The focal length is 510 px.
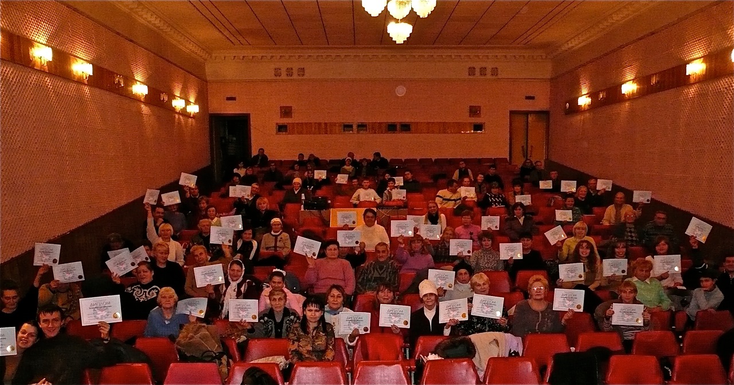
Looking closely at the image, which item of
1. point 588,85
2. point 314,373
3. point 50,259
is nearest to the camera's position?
point 314,373

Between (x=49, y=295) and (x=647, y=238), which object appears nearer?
(x=49, y=295)

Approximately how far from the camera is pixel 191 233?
8.20 meters

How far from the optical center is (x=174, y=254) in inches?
273

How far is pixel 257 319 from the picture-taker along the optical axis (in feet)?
15.6

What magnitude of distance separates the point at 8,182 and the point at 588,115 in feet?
37.6

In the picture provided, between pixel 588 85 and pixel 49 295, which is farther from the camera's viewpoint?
pixel 588 85

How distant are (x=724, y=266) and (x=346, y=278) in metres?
4.39

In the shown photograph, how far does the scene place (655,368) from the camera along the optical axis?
379 cm

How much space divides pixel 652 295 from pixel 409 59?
35.8ft

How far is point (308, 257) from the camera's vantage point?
239 inches

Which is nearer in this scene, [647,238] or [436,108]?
[647,238]

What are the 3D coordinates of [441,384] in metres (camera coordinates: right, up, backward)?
(0.54, -1.40, -3.71)

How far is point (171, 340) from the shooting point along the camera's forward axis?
4602 mm

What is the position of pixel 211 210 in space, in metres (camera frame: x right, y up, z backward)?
(-2.42, -0.29, -7.93)

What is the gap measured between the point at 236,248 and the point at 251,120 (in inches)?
348

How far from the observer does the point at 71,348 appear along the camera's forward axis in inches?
153

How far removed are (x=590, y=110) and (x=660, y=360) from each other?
29.0ft

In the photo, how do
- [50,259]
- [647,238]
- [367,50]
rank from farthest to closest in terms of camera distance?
[367,50] → [647,238] → [50,259]

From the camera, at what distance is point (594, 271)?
624 cm

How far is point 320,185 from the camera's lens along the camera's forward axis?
1117 cm

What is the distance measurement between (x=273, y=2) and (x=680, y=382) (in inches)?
343

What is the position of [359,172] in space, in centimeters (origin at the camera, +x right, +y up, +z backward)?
(-20, 52, -1325)
